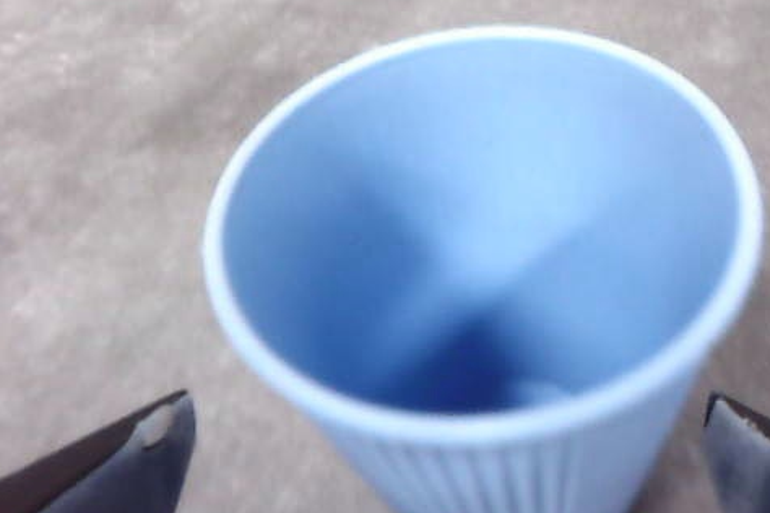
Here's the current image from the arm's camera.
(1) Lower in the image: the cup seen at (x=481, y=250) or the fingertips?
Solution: the fingertips
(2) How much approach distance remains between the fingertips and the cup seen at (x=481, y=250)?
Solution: 4.4 cm
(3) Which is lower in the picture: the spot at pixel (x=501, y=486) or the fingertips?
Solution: the spot at pixel (x=501, y=486)
